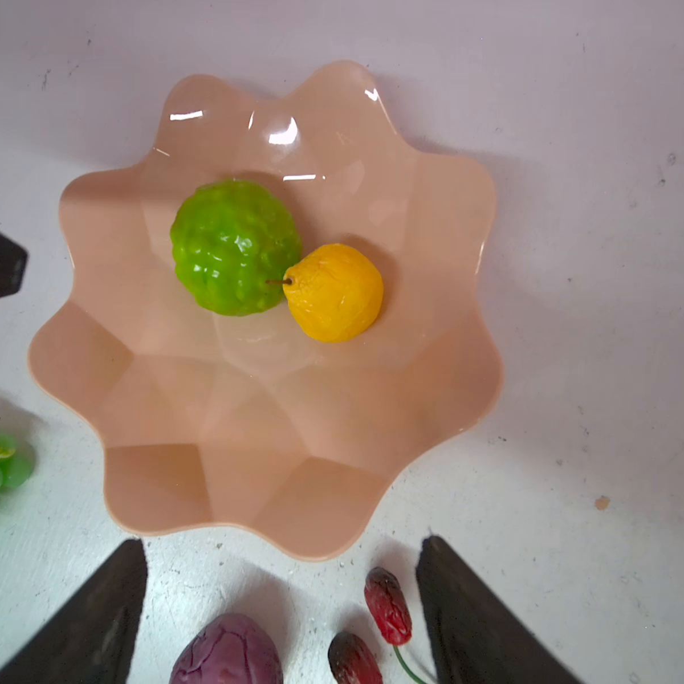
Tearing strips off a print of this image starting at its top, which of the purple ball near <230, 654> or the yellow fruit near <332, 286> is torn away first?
the yellow fruit
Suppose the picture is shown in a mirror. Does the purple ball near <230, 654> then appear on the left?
no
